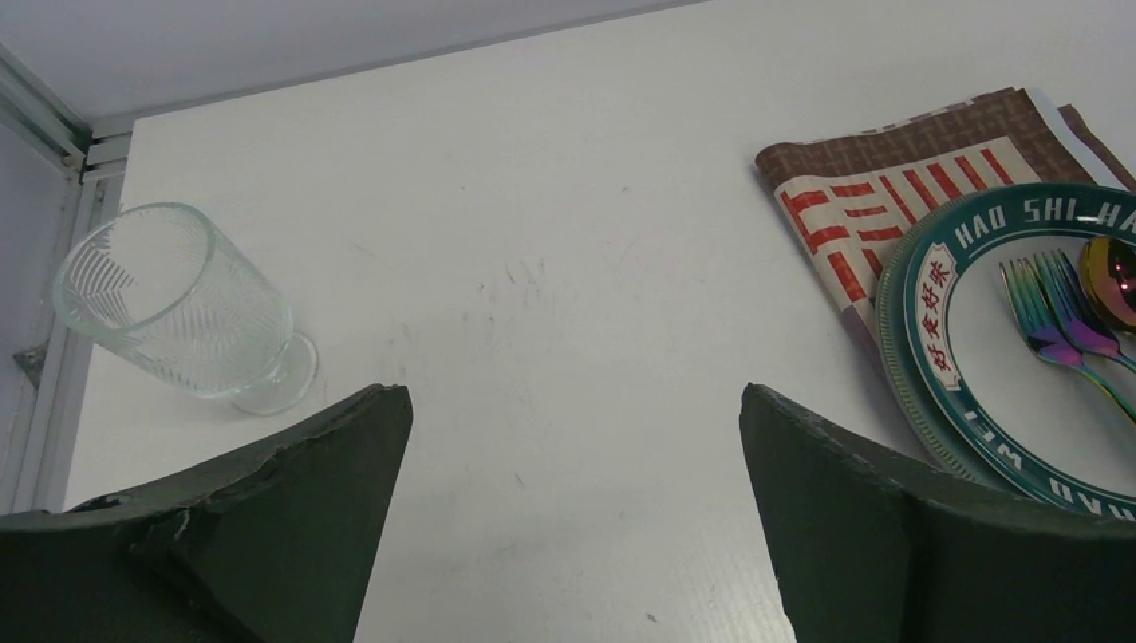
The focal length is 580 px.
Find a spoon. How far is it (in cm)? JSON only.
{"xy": [1105, 255], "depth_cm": 29.6}
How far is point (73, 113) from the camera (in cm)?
46.8
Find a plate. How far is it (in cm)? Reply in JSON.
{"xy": [1050, 436], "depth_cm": 27.4}
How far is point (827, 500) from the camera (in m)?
0.10
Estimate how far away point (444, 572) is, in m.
0.28
